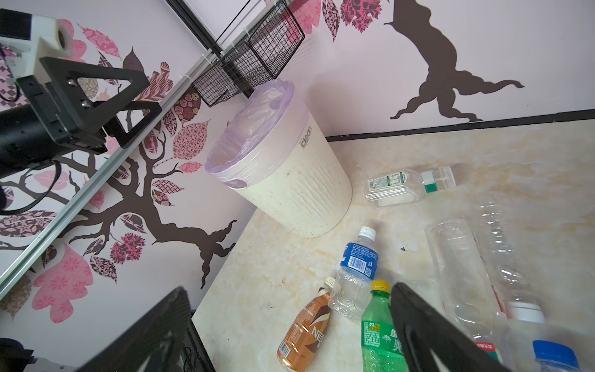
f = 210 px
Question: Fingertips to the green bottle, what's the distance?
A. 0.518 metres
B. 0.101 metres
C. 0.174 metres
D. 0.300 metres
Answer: D.

